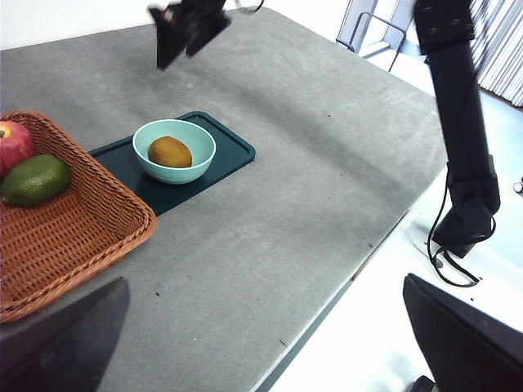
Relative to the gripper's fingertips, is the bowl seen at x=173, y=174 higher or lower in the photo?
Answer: Higher
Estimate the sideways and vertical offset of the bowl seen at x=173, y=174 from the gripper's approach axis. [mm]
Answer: left by 138 / down by 87
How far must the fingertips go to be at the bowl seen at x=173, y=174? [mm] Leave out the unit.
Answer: 443
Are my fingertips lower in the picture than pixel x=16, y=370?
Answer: No
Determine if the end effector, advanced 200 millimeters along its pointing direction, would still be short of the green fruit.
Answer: Yes
